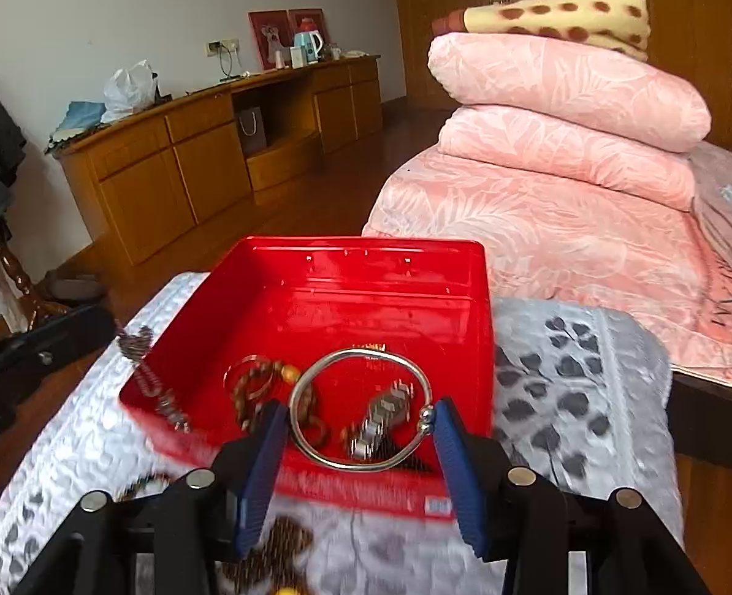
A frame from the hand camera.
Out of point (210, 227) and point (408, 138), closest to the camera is point (210, 227).
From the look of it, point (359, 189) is 74.8 inches from the camera.
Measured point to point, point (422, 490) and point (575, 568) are 4.8 inches apart.
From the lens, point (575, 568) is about 6.3 inches away.
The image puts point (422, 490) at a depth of 7.0 inches.
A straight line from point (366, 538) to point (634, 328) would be 12.7 inches long.
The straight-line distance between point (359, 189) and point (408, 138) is 41.2 inches.
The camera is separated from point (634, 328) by 12.4 inches.
